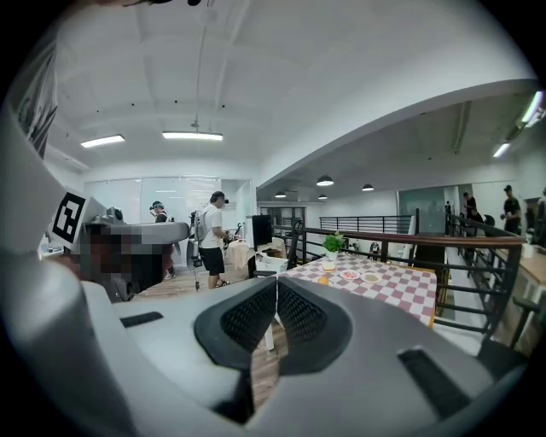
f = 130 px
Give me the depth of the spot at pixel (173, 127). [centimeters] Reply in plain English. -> From the lens, the spot at pixel (173, 127) is about 239.3 centimeters away.
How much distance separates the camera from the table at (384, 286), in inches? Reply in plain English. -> The distance from the camera to the table at (384, 286) is 24.0 inches.
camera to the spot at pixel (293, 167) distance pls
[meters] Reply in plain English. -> The depth of the spot at pixel (293, 167) is 2.436 meters.
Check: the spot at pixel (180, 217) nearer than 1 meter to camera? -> No
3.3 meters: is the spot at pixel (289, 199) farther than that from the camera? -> Yes
